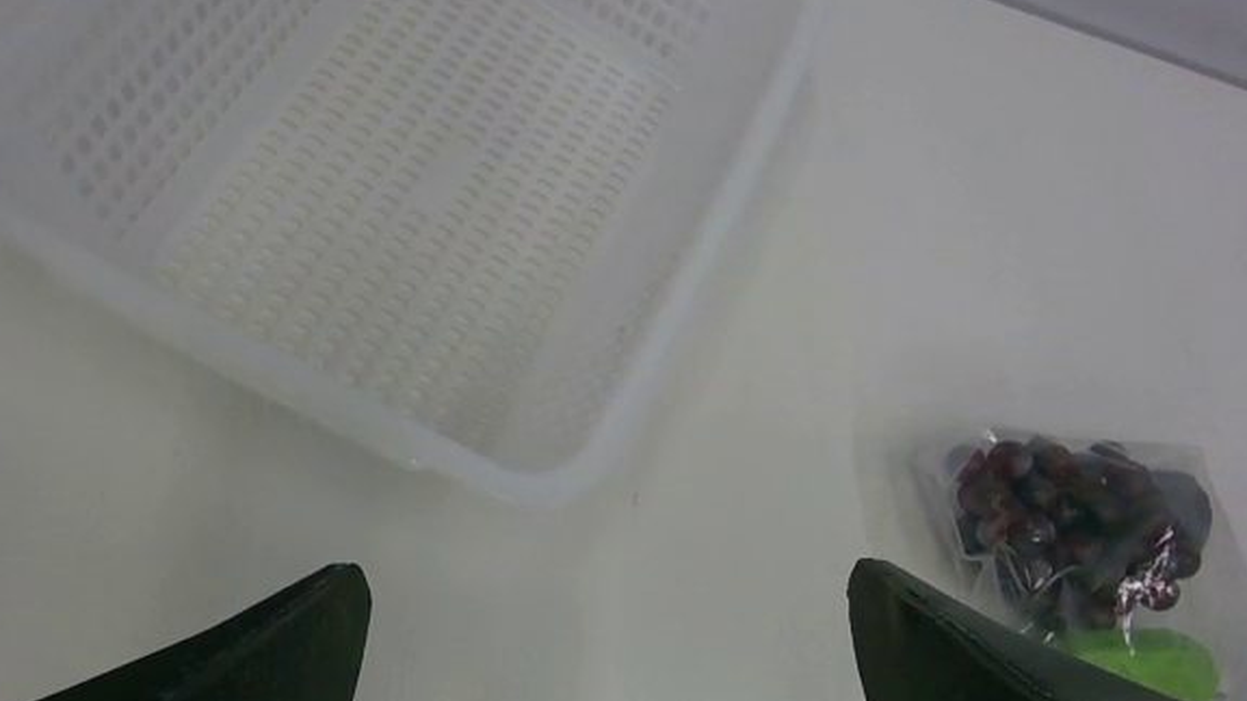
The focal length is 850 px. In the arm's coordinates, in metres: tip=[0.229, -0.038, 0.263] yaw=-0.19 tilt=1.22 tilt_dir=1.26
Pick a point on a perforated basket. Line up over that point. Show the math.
Perforated basket: pixel (423, 193)
Spot straight below the gripper: (446, 692)
Error right in the image ≈ -0.028 m
Error up in the image ≈ 0.249 m
Image right, in the arm's axes = (cos(yaw), sin(yaw)) = (cos(-0.19), sin(-0.19)) = (0.982, -0.189)
Image up, in the arm's axes = (-sin(yaw), cos(yaw)) = (0.189, 0.982)
Move = error right × image right + error up × image up = -0.028 × (0.982, -0.189) + 0.249 × (0.189, 0.982) = (0.020, 0.250) m
Target = tip + move = (0.229, -0.038) + (0.020, 0.250) = (0.249, 0.212) m
Distance to move = √(0.020² + 0.250²) = 0.251 m
Lined up to begin with (within 0.02 m)? 0.251 ≥ 0.02, so no
